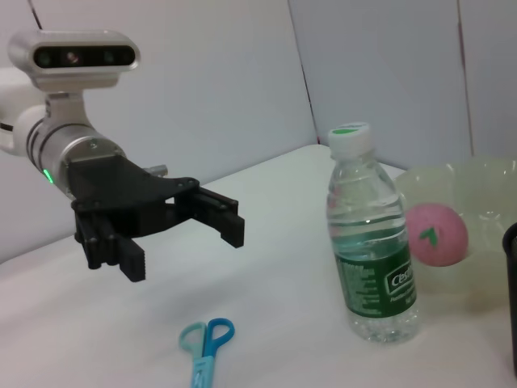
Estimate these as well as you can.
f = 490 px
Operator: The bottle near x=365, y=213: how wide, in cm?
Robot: That'd be about 5.6 centimeters.
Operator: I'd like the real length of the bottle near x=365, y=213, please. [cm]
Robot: I make the bottle near x=365, y=213 about 17.9 centimeters.
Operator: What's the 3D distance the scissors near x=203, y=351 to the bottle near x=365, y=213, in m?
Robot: Around 0.200 meters.
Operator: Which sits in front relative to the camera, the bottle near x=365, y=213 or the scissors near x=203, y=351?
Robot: The bottle is the nearer one.
